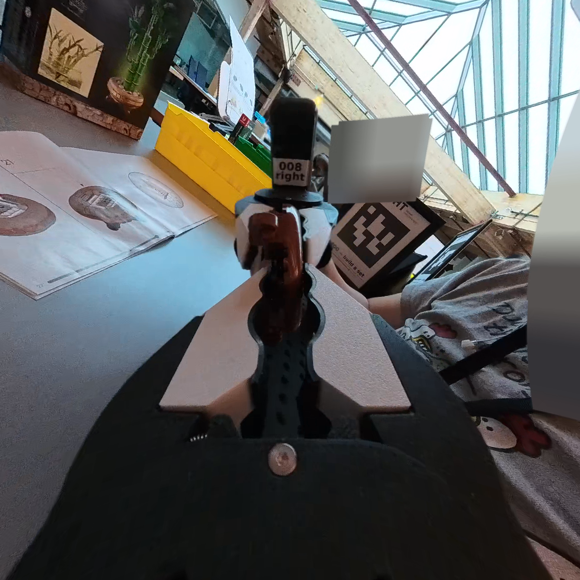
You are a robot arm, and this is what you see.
Report the depth value at the spot at x=252, y=376.
Options: 0.05 m | 0.03 m | 0.07 m
0.07 m
Tell me the distance from the viewpoint to the spot at x=549, y=531.
Options: 0.33 m | 0.17 m
0.17 m
Which is farther out, the spot at x=150, y=186 or the spot at x=489, y=46?
Options: the spot at x=489, y=46 | the spot at x=150, y=186
the spot at x=489, y=46
nearer the camera? the spot at x=240, y=338 or the spot at x=281, y=415
Options: the spot at x=281, y=415 | the spot at x=240, y=338
the spot at x=240, y=338
What is the distance between the camera and the spot at x=371, y=292?
Options: 0.38 m | 0.55 m | 0.79 m | 1.14 m
0.79 m
